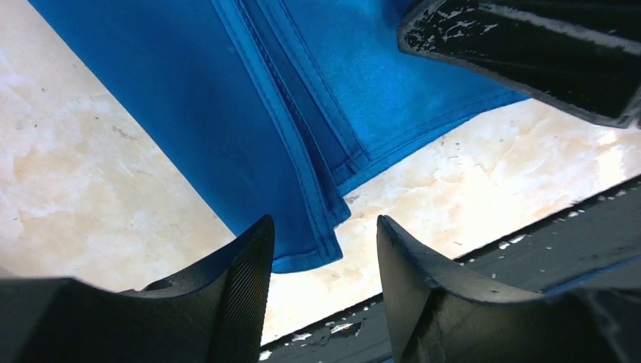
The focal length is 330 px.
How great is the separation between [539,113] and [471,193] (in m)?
0.055

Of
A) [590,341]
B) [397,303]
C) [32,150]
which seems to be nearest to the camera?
[590,341]

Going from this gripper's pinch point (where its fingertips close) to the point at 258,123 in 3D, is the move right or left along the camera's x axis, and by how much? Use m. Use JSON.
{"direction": "left", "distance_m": 0.030}

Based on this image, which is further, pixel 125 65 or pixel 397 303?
pixel 125 65

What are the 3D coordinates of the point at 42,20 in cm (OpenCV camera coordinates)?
(-11.3, -6.4, 12.9)

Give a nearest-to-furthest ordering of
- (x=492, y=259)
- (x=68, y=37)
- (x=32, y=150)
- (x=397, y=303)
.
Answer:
(x=397, y=303) < (x=68, y=37) < (x=32, y=150) < (x=492, y=259)

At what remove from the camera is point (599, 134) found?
0.181 meters

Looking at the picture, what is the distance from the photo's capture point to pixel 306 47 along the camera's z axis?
0.141 m

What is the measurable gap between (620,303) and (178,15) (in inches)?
5.93

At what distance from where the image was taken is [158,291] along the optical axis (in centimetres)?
6.6

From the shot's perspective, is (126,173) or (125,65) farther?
(126,173)

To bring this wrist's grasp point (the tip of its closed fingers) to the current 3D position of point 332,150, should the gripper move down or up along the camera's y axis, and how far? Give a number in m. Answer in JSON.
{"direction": "up", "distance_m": 0.034}

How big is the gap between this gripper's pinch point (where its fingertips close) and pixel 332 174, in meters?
0.027

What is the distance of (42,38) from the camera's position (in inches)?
5.18

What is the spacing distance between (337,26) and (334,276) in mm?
146

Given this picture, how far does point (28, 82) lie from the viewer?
0.139m

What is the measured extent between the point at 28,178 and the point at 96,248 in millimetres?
48

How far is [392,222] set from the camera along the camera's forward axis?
135mm

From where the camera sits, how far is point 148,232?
18.0 centimetres

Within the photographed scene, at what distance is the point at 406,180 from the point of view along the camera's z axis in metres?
0.182

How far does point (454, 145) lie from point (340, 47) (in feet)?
0.265

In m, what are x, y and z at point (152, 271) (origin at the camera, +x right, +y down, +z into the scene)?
(-0.104, 0.054, 0.193)

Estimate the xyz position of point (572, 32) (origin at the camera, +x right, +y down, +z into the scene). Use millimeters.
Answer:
(68, -41, 89)

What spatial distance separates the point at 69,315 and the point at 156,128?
0.429ft

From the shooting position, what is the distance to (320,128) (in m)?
0.156

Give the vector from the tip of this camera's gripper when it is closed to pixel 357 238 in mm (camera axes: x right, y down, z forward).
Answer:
(19, 15, 49)
